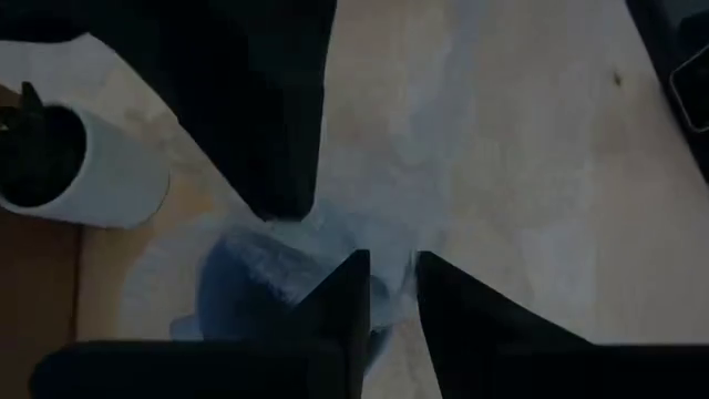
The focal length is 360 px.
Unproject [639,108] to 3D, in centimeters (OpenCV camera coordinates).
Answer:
(18.5, -6.2, 23.3)

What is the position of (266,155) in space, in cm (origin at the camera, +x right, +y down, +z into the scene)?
(-2.2, -1.1, 8.5)

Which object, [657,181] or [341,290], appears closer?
[341,290]

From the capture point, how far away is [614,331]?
0.208 meters

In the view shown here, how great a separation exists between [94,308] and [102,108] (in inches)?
6.68

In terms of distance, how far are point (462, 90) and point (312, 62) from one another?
191 mm

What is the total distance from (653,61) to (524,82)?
0.082 meters

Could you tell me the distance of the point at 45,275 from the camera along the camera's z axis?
253mm

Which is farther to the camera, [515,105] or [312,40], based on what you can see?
[515,105]

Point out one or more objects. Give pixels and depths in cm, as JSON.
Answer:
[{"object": "bubble wrap", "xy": [388, 261], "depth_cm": 23.3}]

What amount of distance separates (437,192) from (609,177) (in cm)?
10.9

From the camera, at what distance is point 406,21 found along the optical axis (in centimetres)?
27.7

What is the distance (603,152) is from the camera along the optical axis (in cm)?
23.1

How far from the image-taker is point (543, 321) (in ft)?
0.210

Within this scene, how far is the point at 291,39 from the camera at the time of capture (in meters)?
0.085

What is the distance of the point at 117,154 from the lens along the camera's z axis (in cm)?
23.5

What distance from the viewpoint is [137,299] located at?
0.266m
